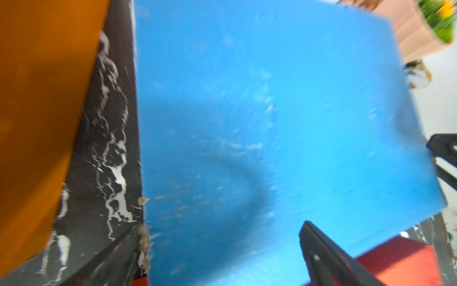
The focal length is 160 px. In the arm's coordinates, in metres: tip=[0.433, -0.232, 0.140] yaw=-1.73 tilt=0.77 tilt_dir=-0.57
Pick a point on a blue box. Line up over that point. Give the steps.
Blue box: at (271, 111)
Where the gripper would land: (220, 227)
Error right in the picture: about 0.042 m
Error up in the picture: about 0.078 m
Picture right, in the arm's axes = (cos(yaw), sin(yaw)) = (cos(-1.73), sin(-1.73)) = (-0.159, -0.987)
Picture up, in the arm's axes = (-sin(yaw), cos(yaw)) = (0.987, -0.159)
Move = error right * picture right + error up * picture up = 0.042 * (-0.159, -0.987) + 0.078 * (0.987, -0.159) = (0.070, -0.054) m
Target = tip + move = (0.433, -0.232) + (0.070, -0.054) = (0.503, -0.286) m
Distance to move = sqrt(0.070^2 + (-0.054)^2) = 0.088 m
Lined up to begin with (within 0.02 m)? 0.088 >= 0.02, so no
